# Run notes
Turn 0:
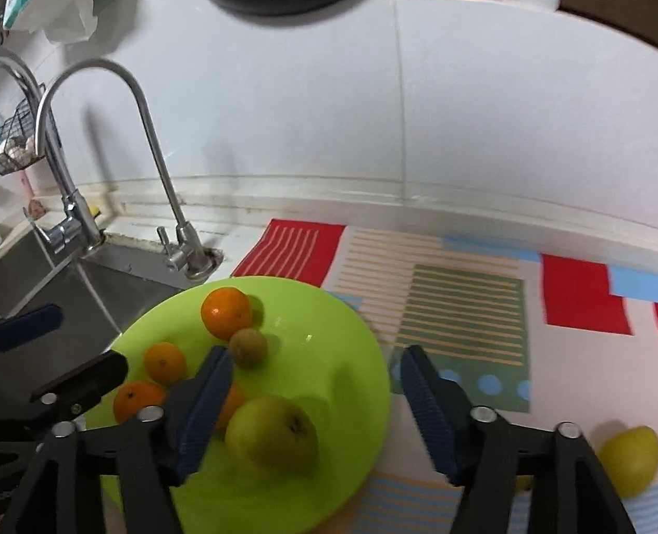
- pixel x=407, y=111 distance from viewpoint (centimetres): 26.4
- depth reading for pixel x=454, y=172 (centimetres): 28.4
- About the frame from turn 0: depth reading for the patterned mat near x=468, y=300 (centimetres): 25.6
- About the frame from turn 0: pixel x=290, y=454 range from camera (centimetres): 13.8
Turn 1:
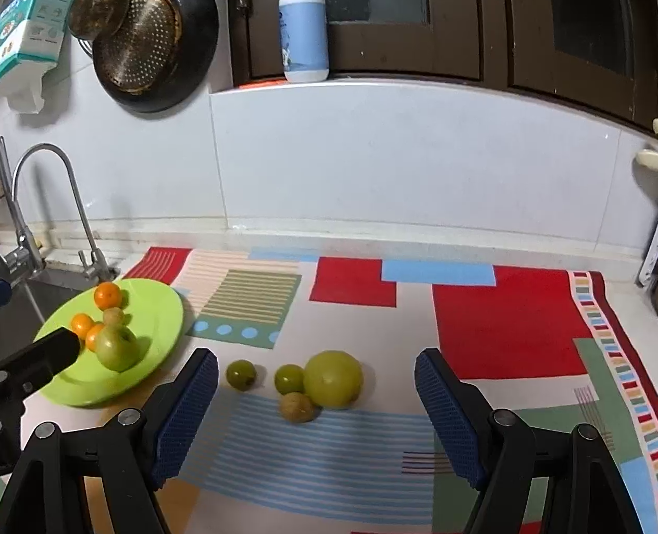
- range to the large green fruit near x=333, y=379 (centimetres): 23.8
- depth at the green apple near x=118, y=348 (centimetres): 25.7
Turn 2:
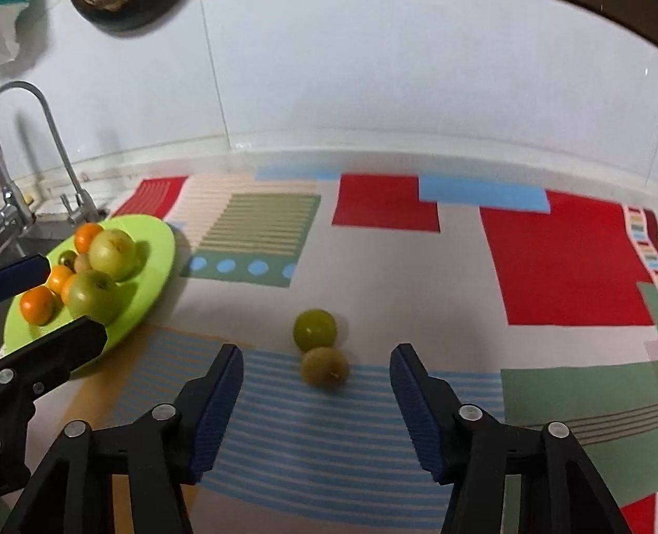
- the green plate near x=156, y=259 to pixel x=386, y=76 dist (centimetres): 29.5
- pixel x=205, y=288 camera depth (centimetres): 25.7
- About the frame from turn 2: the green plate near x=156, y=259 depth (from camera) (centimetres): 26.6
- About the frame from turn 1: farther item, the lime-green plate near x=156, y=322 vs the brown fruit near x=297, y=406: lime-green plate
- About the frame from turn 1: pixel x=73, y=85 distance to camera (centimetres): 36.6
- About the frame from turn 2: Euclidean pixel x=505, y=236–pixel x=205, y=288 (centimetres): 28.0
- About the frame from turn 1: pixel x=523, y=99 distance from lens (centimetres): 32.5
